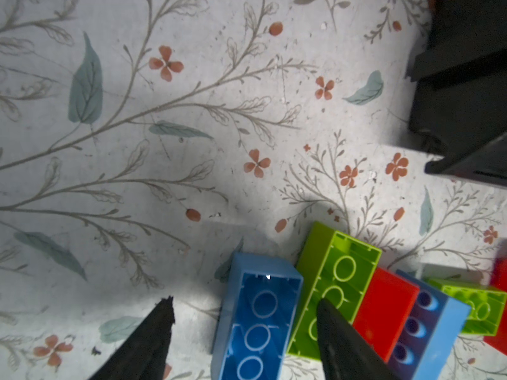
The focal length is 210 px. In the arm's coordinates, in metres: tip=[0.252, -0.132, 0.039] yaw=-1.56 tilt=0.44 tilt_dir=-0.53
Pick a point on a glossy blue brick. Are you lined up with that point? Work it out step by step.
Glossy blue brick: pixel (258, 328)
Spot straight below the gripper: (239, 301)
Gap right in the picture ≈ 0.010 m
Gap up in the picture ≈ -0.014 m
Picture right, in the arm's axes = (cos(yaw), sin(yaw)) = (cos(-1.56), sin(-1.56)) = (0.011, -1.000)
Picture up, in the arm's axes = (-sin(yaw), cos(yaw)) = (1.000, 0.011)
Move = gap right × picture right + gap up × picture up = 0.010 × (0.011, -1.000) + (-0.014) × (1.000, 0.011) = (-0.014, -0.010) m
Target = tip + move = (0.252, -0.132) + (-0.014, -0.010) = (0.238, -0.142) m
Distance to move = √((-0.014)² + (-0.010)²) = 0.017 m
Lined up (within 0.02 m)? 0.017 < 0.02, so yes
